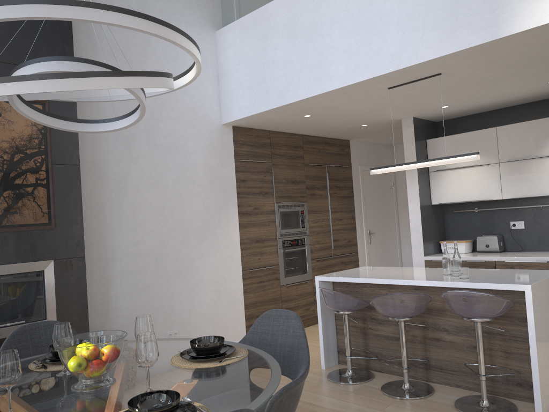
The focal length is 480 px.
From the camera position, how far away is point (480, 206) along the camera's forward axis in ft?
18.6

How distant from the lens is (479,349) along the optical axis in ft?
10.7

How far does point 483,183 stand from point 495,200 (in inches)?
14.9

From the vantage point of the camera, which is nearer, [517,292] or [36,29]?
[517,292]

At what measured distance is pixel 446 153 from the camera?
5631mm

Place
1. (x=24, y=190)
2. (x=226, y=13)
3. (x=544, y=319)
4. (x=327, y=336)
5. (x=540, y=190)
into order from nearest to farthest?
(x=544, y=319)
(x=24, y=190)
(x=327, y=336)
(x=540, y=190)
(x=226, y=13)

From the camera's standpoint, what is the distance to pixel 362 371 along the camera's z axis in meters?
4.17

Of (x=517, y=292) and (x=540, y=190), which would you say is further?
(x=540, y=190)

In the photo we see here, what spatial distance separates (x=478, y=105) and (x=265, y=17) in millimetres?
2528

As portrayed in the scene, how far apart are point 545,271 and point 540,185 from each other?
1578 mm

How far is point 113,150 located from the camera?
172 inches

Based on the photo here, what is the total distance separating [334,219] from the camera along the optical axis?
21.7ft

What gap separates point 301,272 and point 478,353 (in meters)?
6.10

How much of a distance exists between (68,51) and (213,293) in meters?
2.69

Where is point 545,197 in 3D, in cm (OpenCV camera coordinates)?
(295, -10, 518)

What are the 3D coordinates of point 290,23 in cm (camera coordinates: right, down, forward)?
(16, -174, 453)

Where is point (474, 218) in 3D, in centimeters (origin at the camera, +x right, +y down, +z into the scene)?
(241, 15, 574)

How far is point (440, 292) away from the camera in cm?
374

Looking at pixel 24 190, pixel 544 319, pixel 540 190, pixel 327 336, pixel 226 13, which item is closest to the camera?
pixel 544 319

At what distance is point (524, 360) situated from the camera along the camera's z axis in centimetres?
332

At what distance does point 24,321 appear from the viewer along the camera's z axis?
3430mm

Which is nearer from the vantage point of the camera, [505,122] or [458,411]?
[458,411]

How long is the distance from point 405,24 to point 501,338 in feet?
8.06
